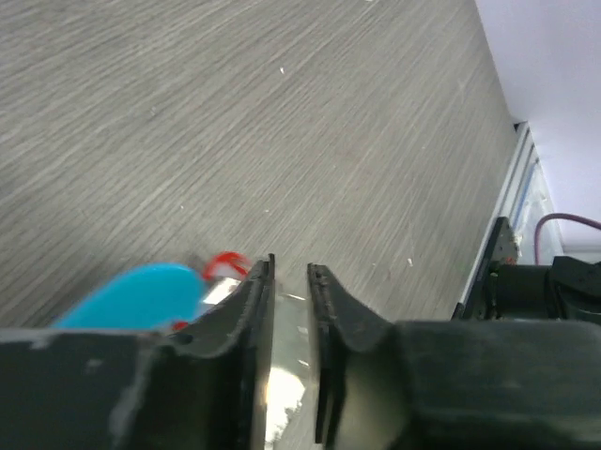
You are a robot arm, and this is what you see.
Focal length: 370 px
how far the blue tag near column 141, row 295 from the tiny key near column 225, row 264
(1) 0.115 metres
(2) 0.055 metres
(2)
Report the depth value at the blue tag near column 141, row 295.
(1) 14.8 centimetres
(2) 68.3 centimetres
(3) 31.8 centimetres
(1)
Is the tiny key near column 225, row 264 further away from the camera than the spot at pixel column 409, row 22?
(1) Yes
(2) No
(2)
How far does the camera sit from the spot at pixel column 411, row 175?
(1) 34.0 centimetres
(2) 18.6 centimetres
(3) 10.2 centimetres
(1)
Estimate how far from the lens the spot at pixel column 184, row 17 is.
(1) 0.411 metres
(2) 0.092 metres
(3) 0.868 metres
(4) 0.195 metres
(4)
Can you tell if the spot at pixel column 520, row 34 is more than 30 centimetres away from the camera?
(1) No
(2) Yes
(2)
